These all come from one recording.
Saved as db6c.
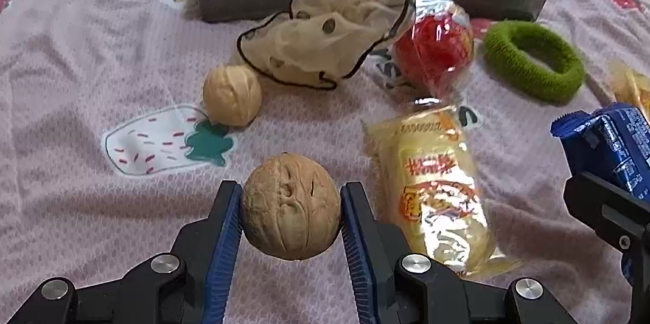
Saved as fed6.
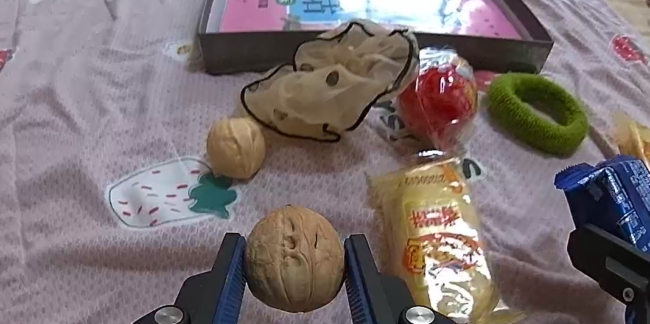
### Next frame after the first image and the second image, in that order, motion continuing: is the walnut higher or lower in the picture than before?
lower

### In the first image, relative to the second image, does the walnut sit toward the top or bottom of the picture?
top

